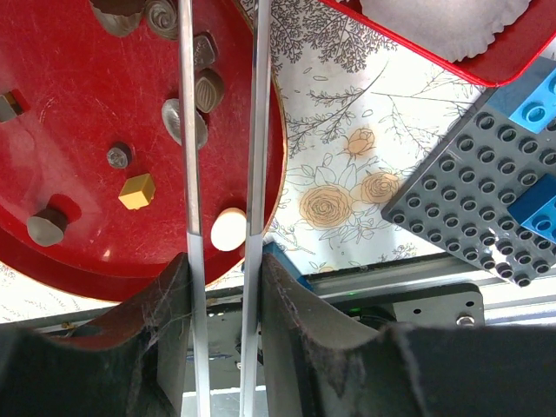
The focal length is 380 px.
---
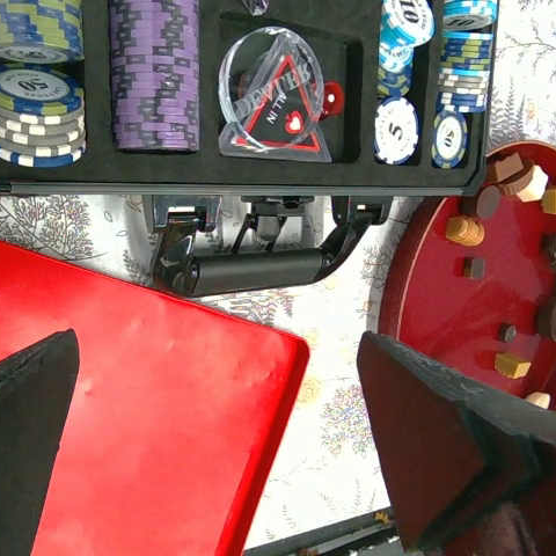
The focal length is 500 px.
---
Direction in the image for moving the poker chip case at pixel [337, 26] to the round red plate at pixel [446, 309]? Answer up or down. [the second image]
Down.
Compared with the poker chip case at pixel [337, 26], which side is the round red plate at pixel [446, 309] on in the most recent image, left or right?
Right.
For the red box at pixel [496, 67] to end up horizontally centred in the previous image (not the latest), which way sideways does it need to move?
Left.
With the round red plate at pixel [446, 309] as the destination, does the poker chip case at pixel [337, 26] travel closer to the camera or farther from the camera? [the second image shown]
Farther.
